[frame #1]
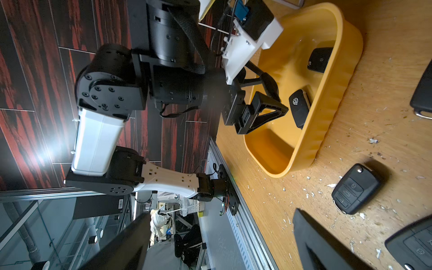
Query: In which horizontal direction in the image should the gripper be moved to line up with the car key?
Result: Right.
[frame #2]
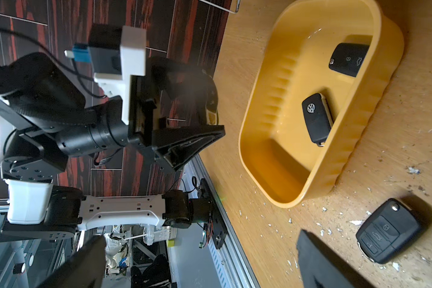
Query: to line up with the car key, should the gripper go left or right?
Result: Right.
